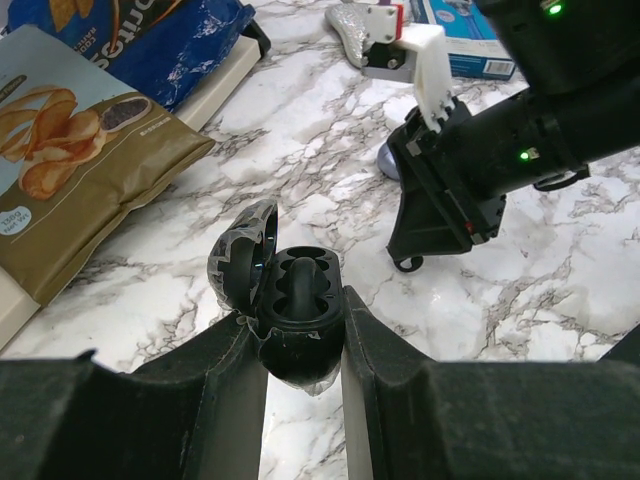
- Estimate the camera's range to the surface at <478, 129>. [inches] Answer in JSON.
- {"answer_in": 9.6}
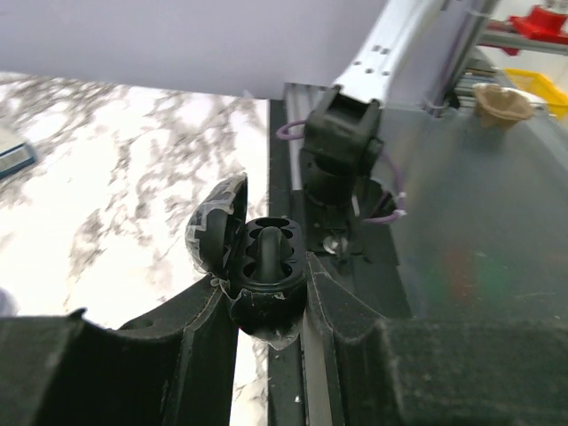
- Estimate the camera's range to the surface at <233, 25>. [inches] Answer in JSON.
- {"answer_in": 22.9}
